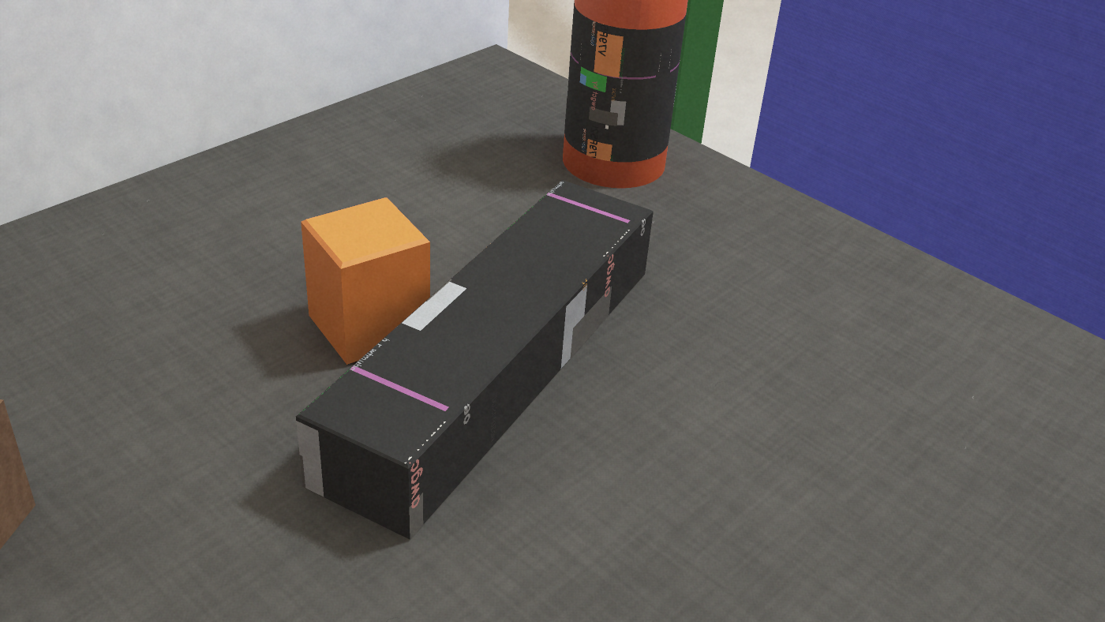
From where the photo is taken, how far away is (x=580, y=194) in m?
0.51

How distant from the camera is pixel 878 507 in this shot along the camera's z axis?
41.5 cm

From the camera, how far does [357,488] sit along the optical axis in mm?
389

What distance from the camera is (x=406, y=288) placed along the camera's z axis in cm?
45.4

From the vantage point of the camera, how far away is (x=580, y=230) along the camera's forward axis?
483 millimetres

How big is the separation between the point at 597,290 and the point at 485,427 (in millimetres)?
87

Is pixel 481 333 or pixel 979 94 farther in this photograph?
pixel 979 94

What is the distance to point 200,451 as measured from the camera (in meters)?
0.42

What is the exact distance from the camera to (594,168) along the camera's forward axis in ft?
1.89

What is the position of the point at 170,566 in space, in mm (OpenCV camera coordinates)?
(-124, 83, 375)

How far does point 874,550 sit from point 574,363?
0.453ft

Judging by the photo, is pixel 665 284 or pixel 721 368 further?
pixel 665 284

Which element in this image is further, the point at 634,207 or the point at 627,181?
the point at 627,181

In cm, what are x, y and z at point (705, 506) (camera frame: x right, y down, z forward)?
(5.4, 6.9, 41.1)

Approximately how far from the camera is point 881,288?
0.52 metres

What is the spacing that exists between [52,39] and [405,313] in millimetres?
203

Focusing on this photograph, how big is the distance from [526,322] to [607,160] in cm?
16.4
